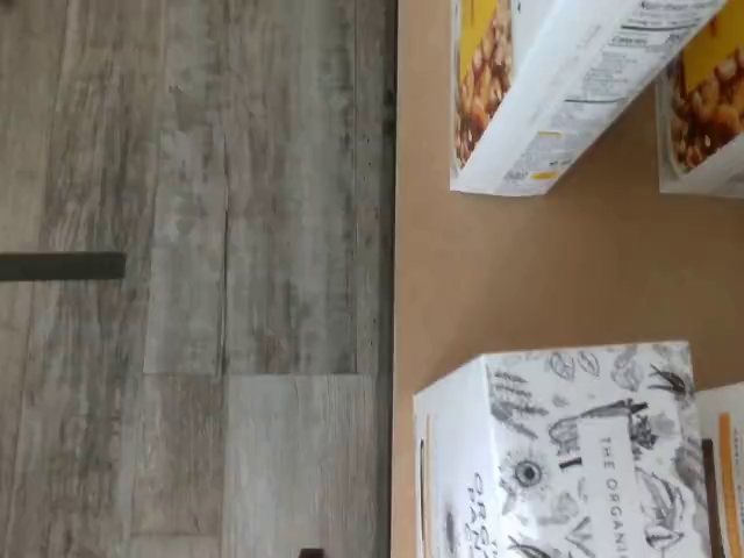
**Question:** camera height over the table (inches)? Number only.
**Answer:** 15.3

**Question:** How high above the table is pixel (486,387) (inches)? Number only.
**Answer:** 7.2

